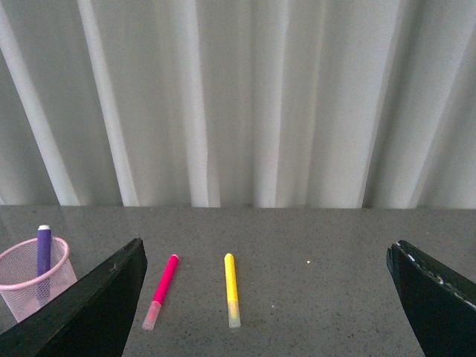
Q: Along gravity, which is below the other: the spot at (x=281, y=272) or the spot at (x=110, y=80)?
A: The spot at (x=281, y=272).
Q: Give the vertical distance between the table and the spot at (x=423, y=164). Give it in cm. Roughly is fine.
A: 11 cm.
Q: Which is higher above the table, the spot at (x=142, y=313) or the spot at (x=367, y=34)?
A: The spot at (x=367, y=34).
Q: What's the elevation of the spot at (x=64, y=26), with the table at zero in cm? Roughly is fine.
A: 36 cm.
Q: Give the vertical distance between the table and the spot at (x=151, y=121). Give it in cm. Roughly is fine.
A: 19 cm.
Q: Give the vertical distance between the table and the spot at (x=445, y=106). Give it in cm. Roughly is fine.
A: 23 cm.
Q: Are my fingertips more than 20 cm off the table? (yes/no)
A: Yes.
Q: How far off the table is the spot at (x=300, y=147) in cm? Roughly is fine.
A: 13 cm.
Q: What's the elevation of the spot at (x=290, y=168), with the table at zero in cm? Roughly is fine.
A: 9 cm.
